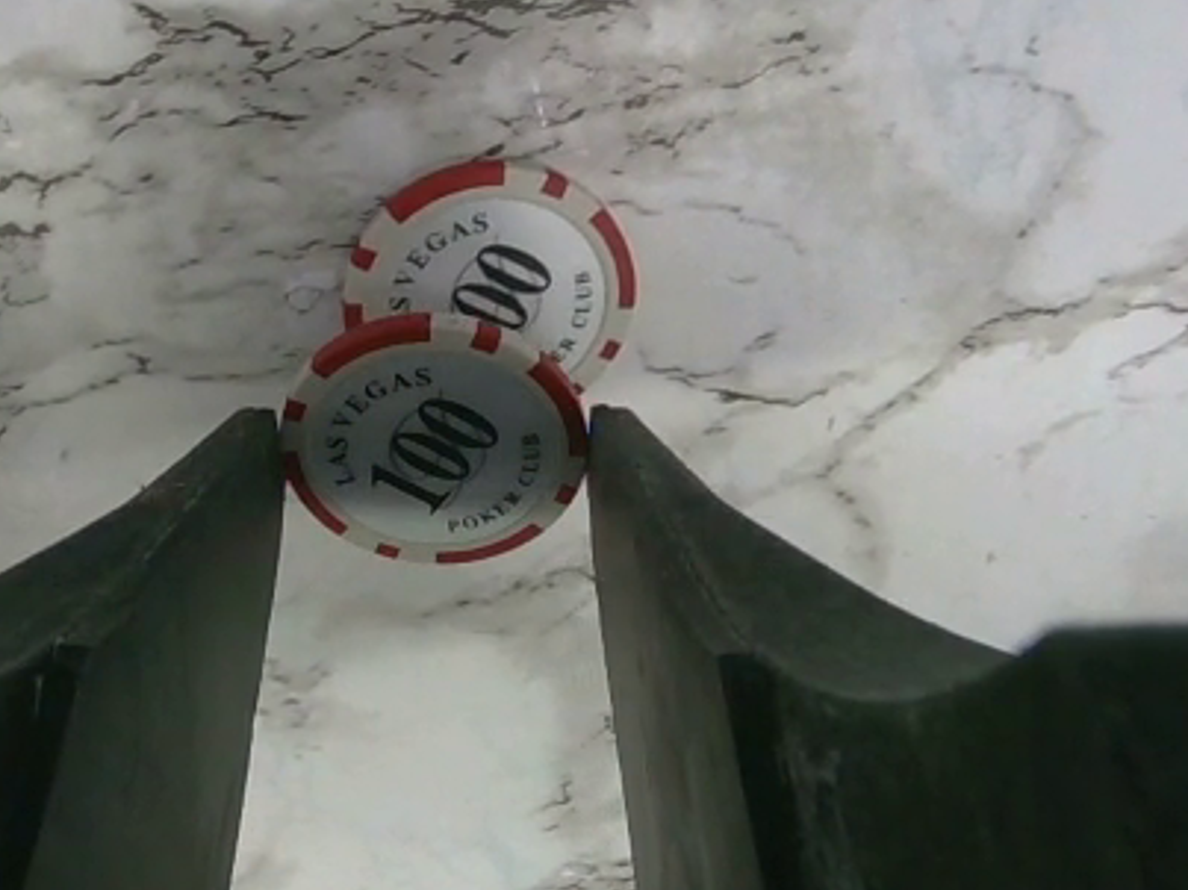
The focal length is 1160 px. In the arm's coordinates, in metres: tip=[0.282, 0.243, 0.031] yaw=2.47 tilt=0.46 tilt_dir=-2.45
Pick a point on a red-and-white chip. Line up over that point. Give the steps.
Red-and-white chip: pixel (431, 428)
Where the gripper would land: (435, 438)
Offset right in the picture ≈ 0.000 m
Offset up in the picture ≈ 0.001 m
Picture right, in the arm's axes = (cos(yaw), sin(yaw)) = (cos(2.47), sin(2.47)) = (-0.783, 0.622)
Picture up, in the arm's axes = (-sin(yaw), cos(yaw)) = (-0.622, -0.783)
Move = offset right × picture right + offset up × picture up = 0.000 × (-0.783, 0.622) + 0.001 × (-0.622, -0.783) = (-0.001, -0.001) m
New position = tip + move = (0.282, 0.243) + (-0.001, -0.001) = (0.281, 0.242) m
Length of the move = √((-0.001)² + (-0.001)²) = 0.001 m
Lined up before the move (within 0.02 m)? 0.001 < 0.02, so yes
